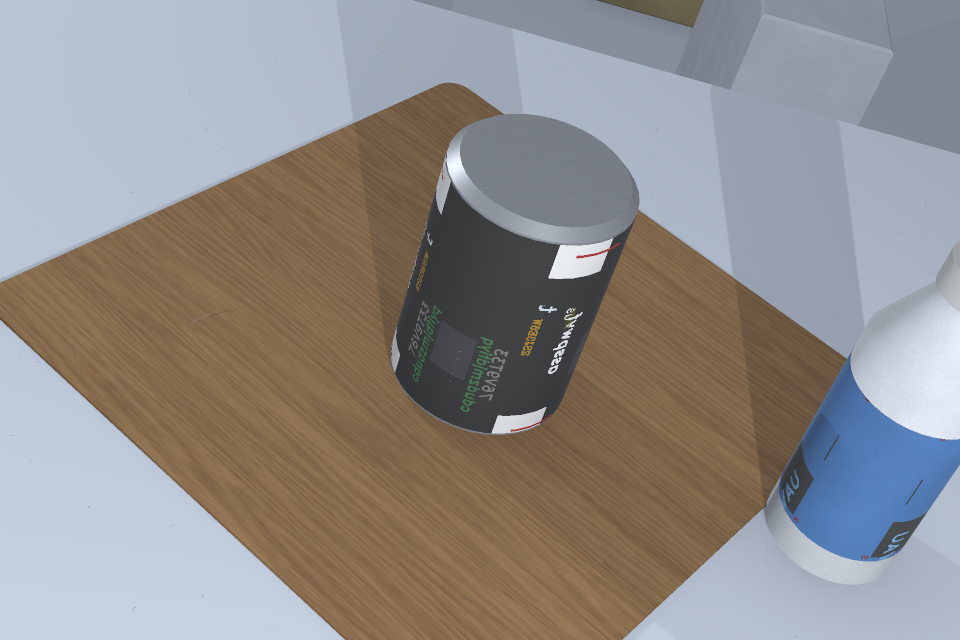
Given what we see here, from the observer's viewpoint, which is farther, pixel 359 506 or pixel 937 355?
pixel 359 506

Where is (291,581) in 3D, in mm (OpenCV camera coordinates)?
(-66, 92, 535)

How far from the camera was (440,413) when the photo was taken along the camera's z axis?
0.601 metres

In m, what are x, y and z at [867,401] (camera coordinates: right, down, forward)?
(0.139, 0.029, 0.548)

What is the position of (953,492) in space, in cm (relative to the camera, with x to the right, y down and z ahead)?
(20.3, 7.4, 65.4)

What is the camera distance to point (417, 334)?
1.941 feet

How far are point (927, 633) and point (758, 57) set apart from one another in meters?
1.484

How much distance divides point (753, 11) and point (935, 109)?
93.3 centimetres

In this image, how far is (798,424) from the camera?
2.164 ft

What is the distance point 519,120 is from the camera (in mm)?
579

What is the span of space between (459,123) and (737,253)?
15.2 cm

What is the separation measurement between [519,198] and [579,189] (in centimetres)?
2.6

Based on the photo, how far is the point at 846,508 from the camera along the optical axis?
22.55 inches

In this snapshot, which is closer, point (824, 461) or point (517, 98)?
point (824, 461)

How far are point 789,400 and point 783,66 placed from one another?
1397 mm

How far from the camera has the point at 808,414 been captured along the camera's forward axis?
66.6 cm

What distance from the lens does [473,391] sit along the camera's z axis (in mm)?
589

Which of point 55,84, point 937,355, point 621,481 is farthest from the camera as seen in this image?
point 55,84

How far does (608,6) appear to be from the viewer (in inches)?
109.96

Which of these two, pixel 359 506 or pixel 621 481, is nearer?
pixel 359 506

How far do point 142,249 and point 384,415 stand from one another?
12.9 centimetres

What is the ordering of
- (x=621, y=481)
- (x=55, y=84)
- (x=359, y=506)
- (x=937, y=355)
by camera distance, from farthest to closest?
(x=55, y=84), (x=621, y=481), (x=359, y=506), (x=937, y=355)

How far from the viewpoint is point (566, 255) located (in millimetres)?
542
